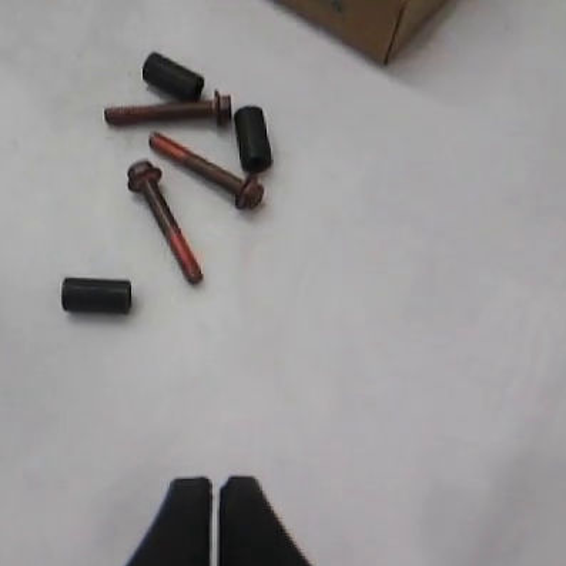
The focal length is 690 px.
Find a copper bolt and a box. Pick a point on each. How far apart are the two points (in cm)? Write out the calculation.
Copper bolt: pixel (215, 107), depth ≈ 40.0 cm
Box: pixel (378, 27), depth ≈ 41.1 cm
Gap in the image plane ≈ 10.8 cm
Depth gap = 41.1 − 40.0 = 1.1 cm
Total distance = √(gap in the image plane² + depth gap²) = √(10.8² + 1.1²) = 10.9 cm
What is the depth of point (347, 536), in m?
0.326
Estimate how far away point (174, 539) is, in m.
0.091
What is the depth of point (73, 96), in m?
0.421
